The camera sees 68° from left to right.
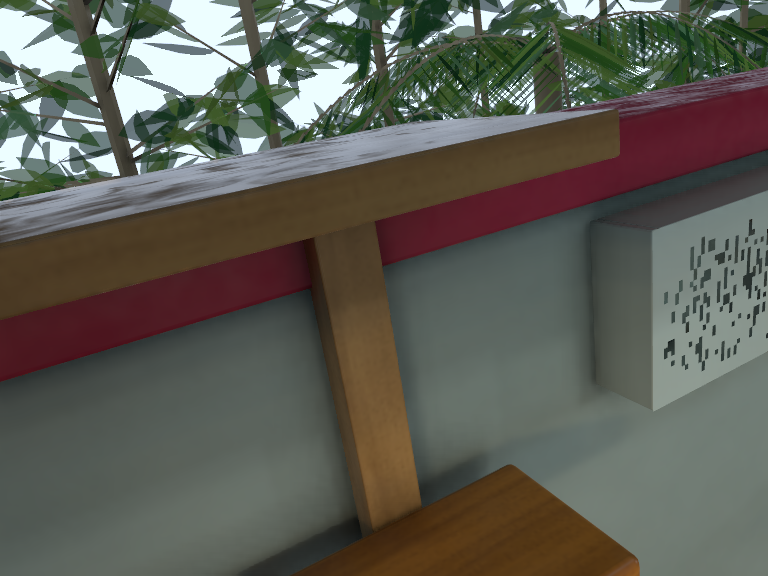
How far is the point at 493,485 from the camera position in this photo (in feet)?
1.344

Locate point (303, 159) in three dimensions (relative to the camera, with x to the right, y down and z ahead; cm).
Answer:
(-3.8, -6.0, 26.4)

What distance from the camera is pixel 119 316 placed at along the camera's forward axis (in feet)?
1.000

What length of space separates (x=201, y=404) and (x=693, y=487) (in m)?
0.545

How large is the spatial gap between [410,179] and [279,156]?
11.3 centimetres

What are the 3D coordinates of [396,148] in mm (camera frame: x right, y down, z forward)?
(5, -60, 244)

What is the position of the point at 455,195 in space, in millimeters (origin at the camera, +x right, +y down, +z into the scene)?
(29, -37, 228)

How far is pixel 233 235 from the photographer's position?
0.191 meters

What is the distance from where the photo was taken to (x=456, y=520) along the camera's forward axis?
0.383m

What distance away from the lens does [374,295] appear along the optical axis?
348 millimetres

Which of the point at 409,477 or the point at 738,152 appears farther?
the point at 738,152

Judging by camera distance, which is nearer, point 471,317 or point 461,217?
point 461,217

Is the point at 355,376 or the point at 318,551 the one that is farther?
the point at 318,551

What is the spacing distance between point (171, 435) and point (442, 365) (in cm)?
19.2

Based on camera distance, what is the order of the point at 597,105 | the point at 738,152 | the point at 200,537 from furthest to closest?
the point at 597,105
the point at 738,152
the point at 200,537

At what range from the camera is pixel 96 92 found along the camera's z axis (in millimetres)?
1579

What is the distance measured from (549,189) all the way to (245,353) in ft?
0.814

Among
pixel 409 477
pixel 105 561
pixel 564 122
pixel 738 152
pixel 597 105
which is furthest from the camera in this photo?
pixel 597 105

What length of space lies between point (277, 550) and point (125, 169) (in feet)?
4.962

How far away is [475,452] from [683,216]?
0.796 feet

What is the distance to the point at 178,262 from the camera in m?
0.185

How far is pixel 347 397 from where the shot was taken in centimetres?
35.6

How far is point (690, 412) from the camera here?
58.4 centimetres
